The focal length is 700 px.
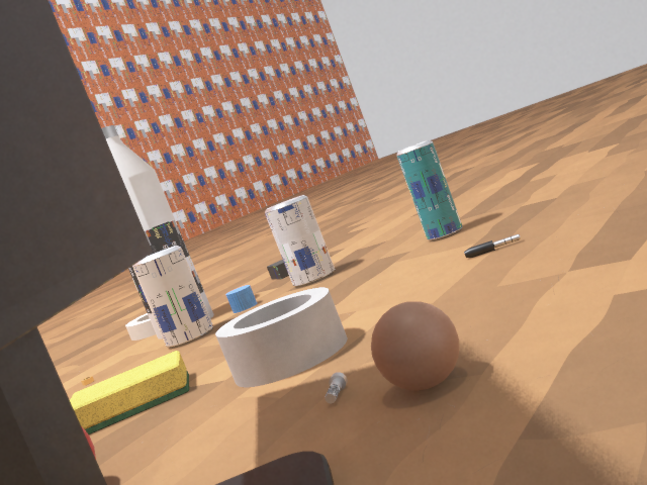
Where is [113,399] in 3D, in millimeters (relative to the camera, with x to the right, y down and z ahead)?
(-194, 145, 661)

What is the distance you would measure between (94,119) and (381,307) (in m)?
0.328

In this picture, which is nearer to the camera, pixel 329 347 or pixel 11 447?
pixel 11 447

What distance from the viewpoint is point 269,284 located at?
116.4 centimetres

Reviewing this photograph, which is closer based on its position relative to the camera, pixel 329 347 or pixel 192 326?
pixel 329 347

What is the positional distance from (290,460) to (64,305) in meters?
0.155

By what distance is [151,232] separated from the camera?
100.6 centimetres

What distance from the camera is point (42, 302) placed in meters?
0.299

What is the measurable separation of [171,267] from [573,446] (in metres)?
0.669

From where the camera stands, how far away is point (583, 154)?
1292 mm

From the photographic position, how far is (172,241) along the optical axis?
1022mm

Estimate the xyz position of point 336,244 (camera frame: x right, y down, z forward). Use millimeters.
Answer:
(25, 3, 1358)

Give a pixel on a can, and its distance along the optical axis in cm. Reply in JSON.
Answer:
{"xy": [299, 241], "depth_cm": 99.8}

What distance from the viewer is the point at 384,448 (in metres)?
0.389

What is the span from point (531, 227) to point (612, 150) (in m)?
0.484

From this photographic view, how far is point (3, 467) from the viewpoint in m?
0.258

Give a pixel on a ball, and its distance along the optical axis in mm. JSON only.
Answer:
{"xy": [414, 346], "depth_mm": 424}

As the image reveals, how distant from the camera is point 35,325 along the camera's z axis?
283 millimetres

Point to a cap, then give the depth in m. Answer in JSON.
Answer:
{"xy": [241, 298], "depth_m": 1.004}

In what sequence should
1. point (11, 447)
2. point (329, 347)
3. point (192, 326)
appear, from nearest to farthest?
point (11, 447) → point (329, 347) → point (192, 326)
